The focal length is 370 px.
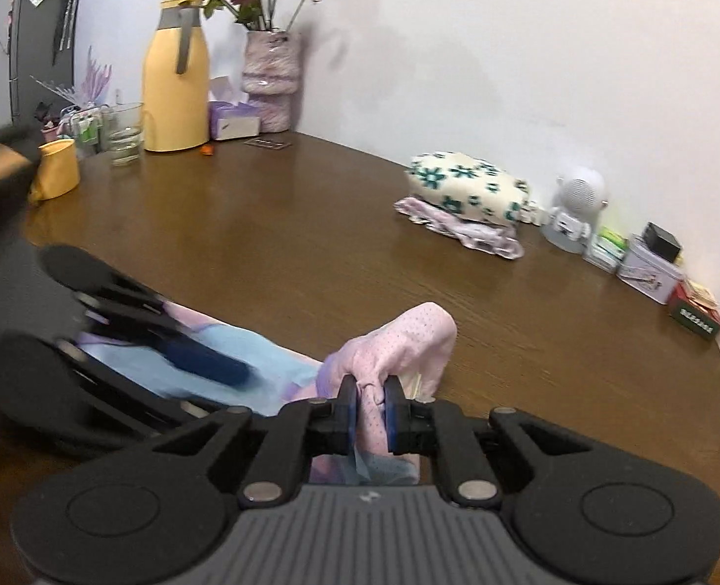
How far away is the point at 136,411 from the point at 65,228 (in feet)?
1.33

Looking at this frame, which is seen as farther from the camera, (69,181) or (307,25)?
(307,25)

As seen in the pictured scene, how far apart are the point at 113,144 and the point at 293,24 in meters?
0.48

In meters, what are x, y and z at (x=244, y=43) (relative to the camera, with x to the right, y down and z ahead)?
(-0.307, -0.650, 0.766)

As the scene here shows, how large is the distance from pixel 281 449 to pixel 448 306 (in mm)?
295

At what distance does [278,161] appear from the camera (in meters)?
0.60

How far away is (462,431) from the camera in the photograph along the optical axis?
3.20 inches

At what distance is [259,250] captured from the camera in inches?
14.86

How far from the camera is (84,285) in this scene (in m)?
0.15

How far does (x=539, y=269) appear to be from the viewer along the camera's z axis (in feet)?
1.43

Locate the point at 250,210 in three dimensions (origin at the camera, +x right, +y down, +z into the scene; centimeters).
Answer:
(-13.9, -10.4, 44.7)

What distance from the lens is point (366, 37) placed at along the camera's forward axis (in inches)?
23.86

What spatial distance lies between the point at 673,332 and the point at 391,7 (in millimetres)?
734

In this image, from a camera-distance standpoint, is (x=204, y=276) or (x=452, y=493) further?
(x=204, y=276)

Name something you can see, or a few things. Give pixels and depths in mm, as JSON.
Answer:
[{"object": "yellow jug", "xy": [176, 81], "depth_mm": 518}, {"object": "garment", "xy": [402, 352], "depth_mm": 154}, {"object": "white speaker toy", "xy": [577, 209], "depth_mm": 476}]

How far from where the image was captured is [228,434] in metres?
0.08

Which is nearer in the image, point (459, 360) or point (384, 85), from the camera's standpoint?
point (459, 360)

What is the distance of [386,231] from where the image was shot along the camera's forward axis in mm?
447
